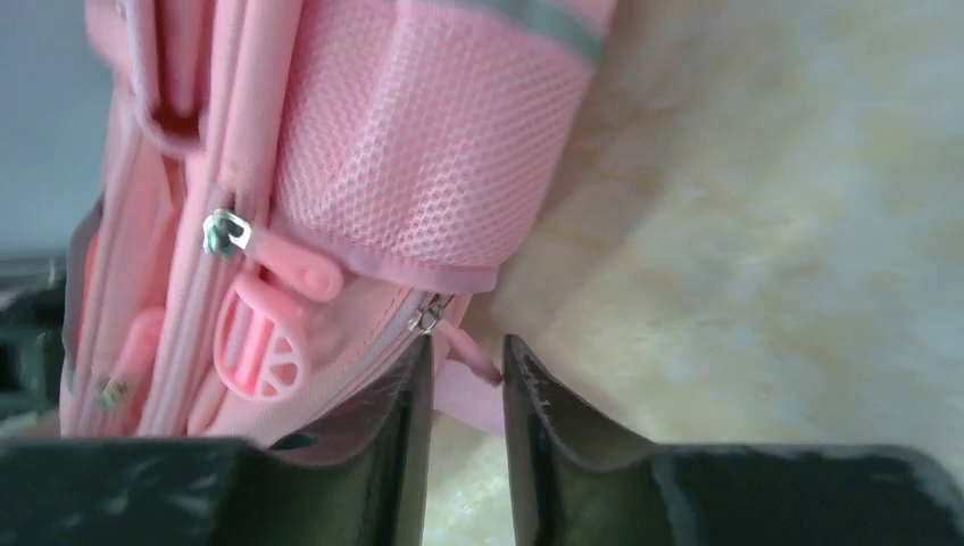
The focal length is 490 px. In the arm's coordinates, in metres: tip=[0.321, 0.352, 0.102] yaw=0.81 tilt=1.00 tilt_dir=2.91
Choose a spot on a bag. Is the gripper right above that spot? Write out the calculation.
Bag: at (339, 130)
Where the gripper would land: (591, 315)
Error right in the picture ≈ -0.017 m
Error up in the picture ≈ 0.060 m
Picture right, in the arm's axes = (cos(yaw), sin(yaw)) = (cos(0.81), sin(0.81)) = (0.689, 0.724)
Picture up, in the arm's axes = (-sin(yaw), cos(yaw)) = (-0.724, 0.689)
Move = error right × picture right + error up × picture up = -0.017 × (0.689, 0.724) + 0.060 × (-0.724, 0.689) = (-0.055, 0.029) m
New position = tip + move = (0.321, 0.352) + (-0.055, 0.029) = (0.266, 0.381) m
Distance to move = √((-0.055)² + 0.029²) = 0.062 m
Lined up (within 0.02 m)? 0.062 ≥ 0.02, so no
